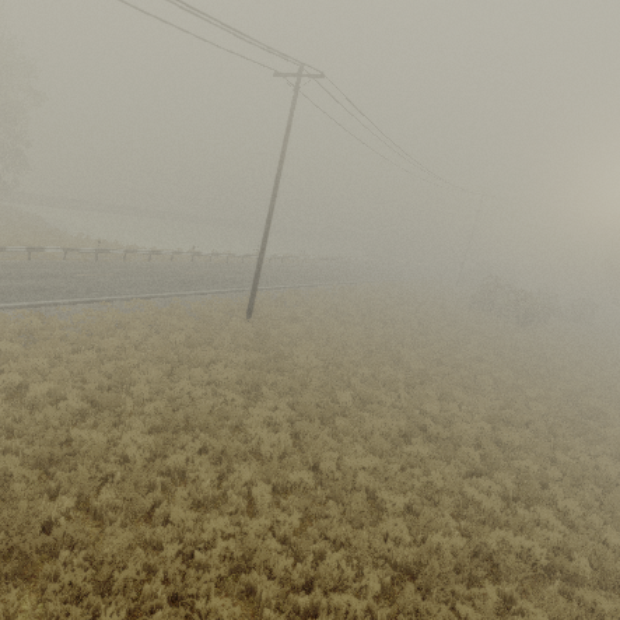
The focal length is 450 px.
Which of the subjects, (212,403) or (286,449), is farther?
(212,403)

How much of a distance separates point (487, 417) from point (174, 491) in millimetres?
10815

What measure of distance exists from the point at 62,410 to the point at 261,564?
20.0ft

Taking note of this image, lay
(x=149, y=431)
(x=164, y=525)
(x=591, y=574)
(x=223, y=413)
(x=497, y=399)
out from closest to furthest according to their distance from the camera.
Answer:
1. (x=164, y=525)
2. (x=591, y=574)
3. (x=149, y=431)
4. (x=223, y=413)
5. (x=497, y=399)

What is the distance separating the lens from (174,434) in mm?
11195

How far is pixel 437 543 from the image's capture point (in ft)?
31.1

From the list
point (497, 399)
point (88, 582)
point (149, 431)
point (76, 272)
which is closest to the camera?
point (88, 582)

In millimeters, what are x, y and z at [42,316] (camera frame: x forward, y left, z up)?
(15921, 9521, -192)

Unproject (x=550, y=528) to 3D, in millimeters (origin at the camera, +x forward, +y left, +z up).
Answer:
(10804, -5428, -4857)

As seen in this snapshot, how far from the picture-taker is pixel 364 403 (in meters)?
15.6

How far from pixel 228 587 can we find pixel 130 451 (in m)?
3.61

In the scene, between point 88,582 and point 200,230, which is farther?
point 200,230

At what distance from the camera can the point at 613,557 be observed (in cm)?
982

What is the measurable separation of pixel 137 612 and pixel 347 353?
1428 centimetres

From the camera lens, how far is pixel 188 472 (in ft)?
33.2

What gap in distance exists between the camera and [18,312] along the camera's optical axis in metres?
16.7

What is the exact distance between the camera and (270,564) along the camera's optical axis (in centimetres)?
787

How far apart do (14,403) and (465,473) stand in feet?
38.7

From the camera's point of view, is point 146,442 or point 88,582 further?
point 146,442

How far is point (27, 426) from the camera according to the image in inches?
410
